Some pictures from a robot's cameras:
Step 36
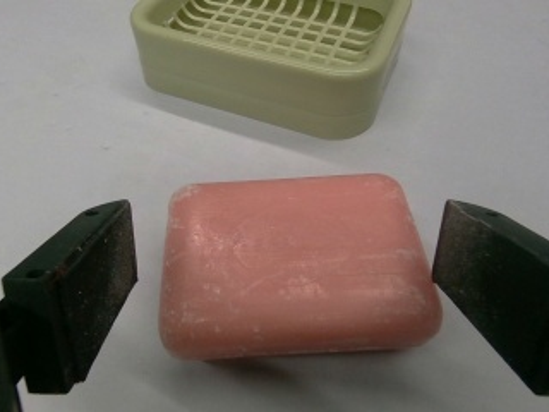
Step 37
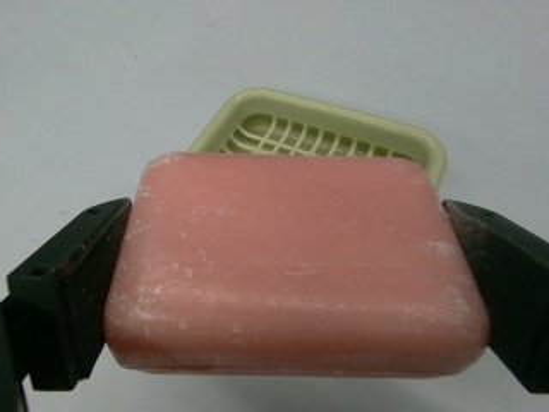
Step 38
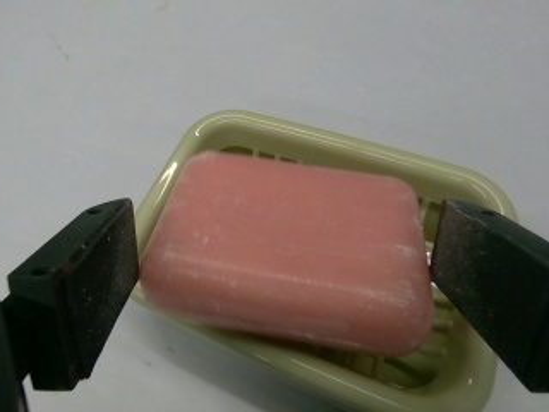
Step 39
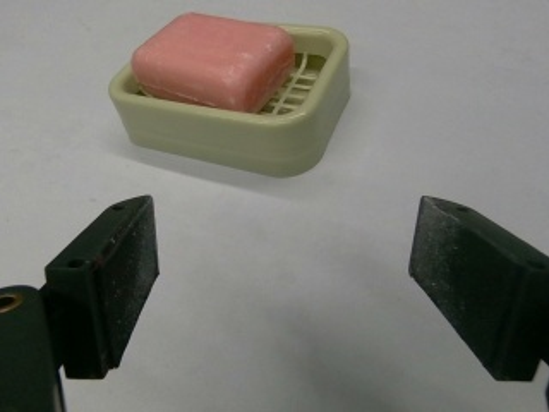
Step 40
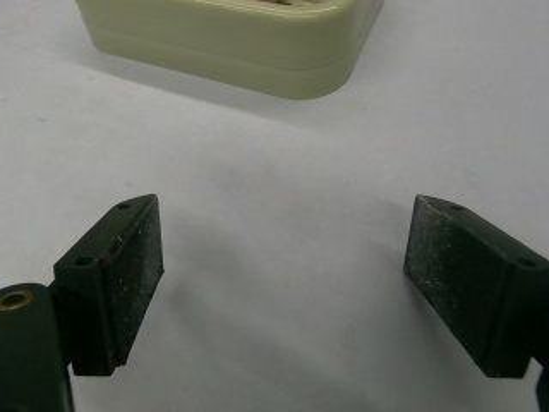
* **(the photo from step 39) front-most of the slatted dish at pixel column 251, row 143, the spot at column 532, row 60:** the slatted dish at pixel column 251, row 143
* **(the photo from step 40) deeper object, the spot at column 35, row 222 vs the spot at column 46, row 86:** the spot at column 46, row 86
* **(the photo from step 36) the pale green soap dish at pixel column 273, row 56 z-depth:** 15.1 cm
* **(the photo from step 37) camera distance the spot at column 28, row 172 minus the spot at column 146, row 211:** 16.2 cm
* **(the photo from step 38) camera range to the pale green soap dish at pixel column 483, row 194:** 12.7 cm
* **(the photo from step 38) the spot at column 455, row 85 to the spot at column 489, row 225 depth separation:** 11.1 cm
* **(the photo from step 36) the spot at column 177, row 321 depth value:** 9.7 cm
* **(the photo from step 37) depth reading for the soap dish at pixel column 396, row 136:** 19.3 cm
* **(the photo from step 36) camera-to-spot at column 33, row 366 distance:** 6.2 cm
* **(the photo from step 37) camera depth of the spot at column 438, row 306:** 7.2 cm
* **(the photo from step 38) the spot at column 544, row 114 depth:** 17.8 cm
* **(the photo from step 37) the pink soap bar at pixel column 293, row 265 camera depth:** 7.6 cm
